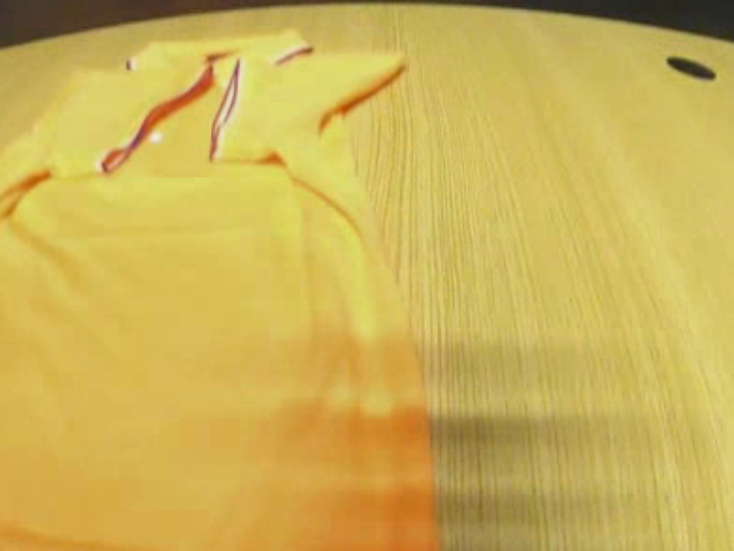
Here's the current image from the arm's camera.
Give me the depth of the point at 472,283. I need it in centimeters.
Approximately 27.5 centimeters
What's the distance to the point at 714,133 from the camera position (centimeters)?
Approximately 41.3 centimeters
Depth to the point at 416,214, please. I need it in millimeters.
Approximately 316 millimeters
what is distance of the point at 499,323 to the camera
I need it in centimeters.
Approximately 25.7 centimeters
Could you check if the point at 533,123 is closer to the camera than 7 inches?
No
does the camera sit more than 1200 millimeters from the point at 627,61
No
